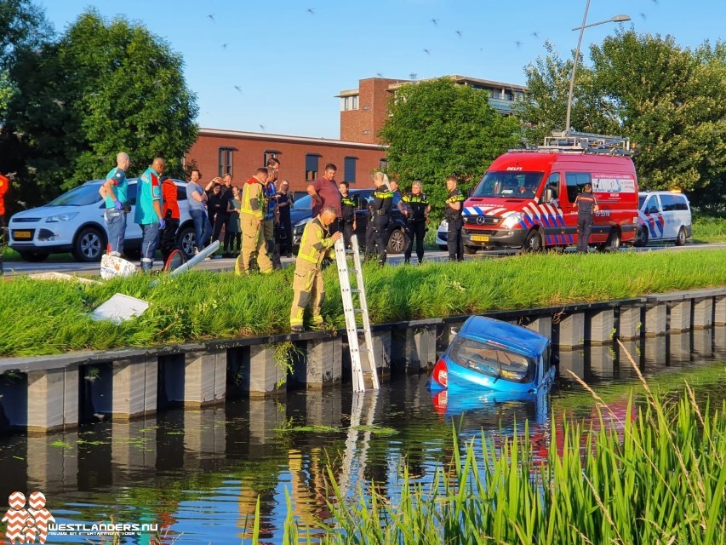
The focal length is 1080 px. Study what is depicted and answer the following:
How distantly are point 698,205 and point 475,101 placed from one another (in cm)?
1272

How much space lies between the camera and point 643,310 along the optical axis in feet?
72.9

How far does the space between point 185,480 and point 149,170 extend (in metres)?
7.31

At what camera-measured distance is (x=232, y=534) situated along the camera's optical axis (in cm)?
760

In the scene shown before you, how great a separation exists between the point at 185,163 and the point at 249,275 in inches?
1233

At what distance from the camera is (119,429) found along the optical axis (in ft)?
37.1

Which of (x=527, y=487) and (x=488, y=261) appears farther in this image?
(x=488, y=261)

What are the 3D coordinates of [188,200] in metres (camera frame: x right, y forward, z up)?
(-3.51, 21.80, 1.45)

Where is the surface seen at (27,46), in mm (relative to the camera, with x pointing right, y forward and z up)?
(-11132, 36000, 7502)

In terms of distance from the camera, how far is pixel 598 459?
215 inches

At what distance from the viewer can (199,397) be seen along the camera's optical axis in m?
12.7

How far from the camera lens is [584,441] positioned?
11.0m

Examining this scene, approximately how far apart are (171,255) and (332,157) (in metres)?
56.6

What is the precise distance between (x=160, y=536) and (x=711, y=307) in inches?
750

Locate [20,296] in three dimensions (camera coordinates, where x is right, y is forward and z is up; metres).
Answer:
(-3.88, 12.26, -0.27)

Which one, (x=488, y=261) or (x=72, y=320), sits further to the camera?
(x=488, y=261)

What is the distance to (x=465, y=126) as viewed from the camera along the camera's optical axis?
55062mm

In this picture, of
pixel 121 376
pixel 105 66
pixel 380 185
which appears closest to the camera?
pixel 121 376

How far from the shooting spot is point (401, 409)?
13.0 m

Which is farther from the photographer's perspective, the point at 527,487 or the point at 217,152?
the point at 217,152

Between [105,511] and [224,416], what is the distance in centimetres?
417

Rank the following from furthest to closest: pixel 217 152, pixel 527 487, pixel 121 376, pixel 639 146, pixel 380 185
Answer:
pixel 217 152, pixel 639 146, pixel 380 185, pixel 121 376, pixel 527 487

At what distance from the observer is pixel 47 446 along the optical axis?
33.9ft
